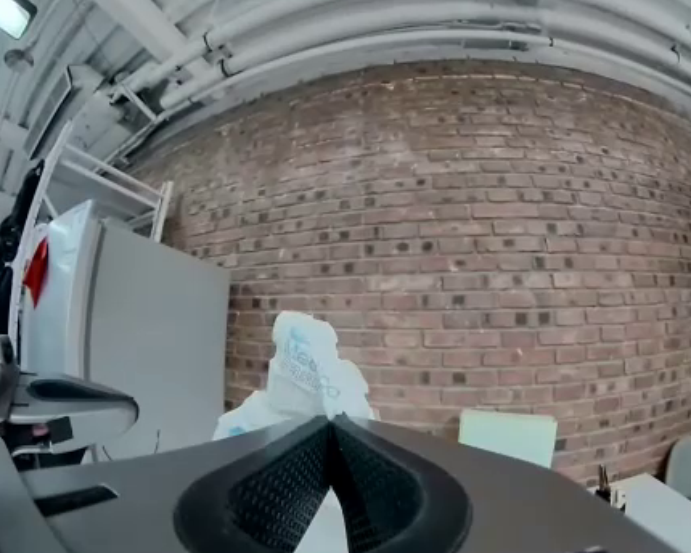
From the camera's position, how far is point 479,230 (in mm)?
736

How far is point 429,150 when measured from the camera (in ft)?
2.745

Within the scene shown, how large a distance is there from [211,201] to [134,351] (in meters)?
0.811

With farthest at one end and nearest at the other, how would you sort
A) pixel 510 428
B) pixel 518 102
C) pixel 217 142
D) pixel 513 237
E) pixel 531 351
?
pixel 217 142 → pixel 518 102 → pixel 513 237 → pixel 531 351 → pixel 510 428

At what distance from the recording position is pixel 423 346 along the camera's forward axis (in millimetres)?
707

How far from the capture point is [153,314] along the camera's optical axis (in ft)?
1.715

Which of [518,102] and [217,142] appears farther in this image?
[217,142]

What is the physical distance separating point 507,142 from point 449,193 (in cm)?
33.9

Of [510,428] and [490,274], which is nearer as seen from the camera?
[510,428]

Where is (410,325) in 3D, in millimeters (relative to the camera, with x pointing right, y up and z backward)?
(202, -150, -730)

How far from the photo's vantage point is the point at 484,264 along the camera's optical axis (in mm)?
712

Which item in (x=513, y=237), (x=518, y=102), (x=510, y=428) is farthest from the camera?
(x=518, y=102)

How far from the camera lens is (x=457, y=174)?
793mm

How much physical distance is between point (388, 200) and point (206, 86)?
1.104m

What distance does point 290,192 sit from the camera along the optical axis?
942 millimetres

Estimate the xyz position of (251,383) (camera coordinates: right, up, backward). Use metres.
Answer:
(-0.349, -0.393, -0.818)

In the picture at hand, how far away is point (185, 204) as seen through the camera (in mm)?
1103

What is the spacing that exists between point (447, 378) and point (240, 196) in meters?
1.068

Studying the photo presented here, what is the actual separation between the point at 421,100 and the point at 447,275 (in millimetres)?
753

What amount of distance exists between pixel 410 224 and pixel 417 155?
28.3 centimetres

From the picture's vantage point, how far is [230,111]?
1.184 meters

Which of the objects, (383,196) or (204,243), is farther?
(204,243)

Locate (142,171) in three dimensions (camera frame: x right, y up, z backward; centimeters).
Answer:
(-138.7, 75.3, -133.3)
